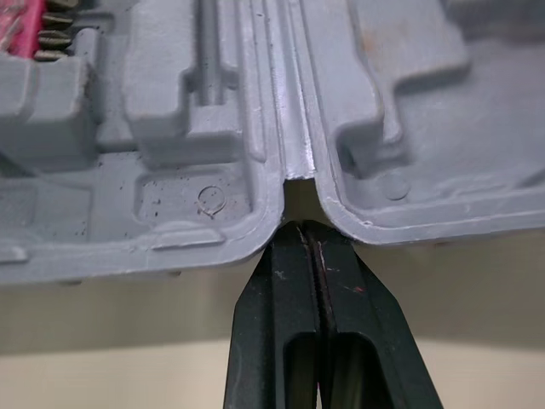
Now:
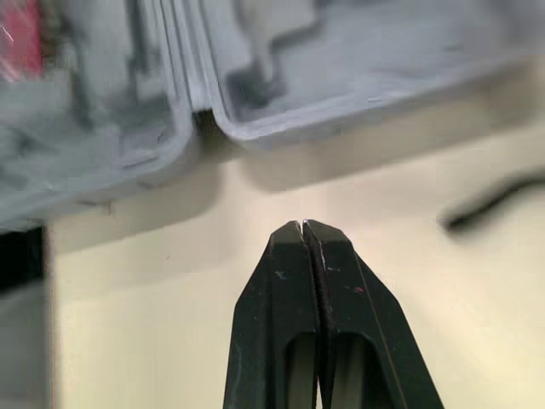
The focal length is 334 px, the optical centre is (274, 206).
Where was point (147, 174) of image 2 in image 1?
moved
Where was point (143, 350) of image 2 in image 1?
out of view
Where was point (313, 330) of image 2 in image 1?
on the gripper
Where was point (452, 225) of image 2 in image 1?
out of view
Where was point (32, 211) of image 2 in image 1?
out of view
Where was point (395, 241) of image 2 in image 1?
out of view
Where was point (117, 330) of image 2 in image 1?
out of view
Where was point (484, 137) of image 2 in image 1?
out of view
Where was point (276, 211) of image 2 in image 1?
out of view
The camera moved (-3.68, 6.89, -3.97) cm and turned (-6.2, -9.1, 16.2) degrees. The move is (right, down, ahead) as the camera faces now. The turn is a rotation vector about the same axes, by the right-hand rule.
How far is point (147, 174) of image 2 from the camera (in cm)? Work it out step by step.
Same point in image 1: it moved, so can't triangulate
Estimated depth ≈ 11.8 cm
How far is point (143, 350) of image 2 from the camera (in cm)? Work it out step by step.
Same point in image 1: out of view, so can't triangulate
Estimated depth ≈ 12.1 cm
